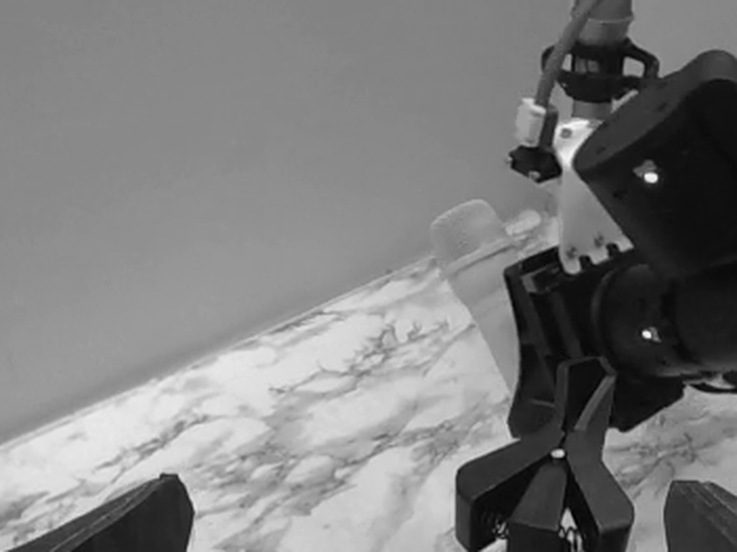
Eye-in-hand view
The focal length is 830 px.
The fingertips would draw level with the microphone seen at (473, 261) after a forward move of 27 centimeters.
